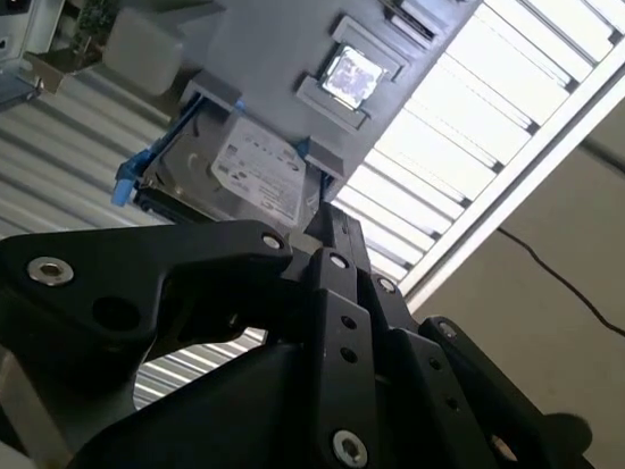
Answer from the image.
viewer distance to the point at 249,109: 342 millimetres
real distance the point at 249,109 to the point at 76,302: 294 millimetres
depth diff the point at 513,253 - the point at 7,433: 1263 millimetres
